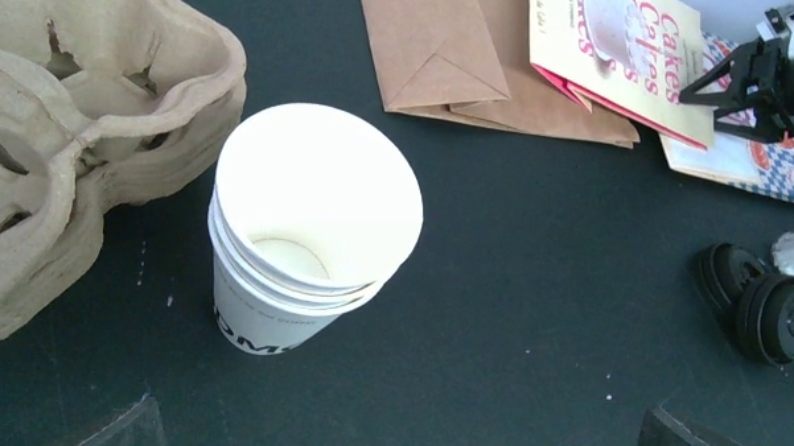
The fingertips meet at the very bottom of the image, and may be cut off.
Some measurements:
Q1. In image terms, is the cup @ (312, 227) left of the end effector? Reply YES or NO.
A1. YES.

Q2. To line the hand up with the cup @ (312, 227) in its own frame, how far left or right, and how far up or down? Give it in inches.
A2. Left: 2.1 in, then down: 1.7 in.

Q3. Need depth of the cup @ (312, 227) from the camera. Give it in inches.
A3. 11.8 in.

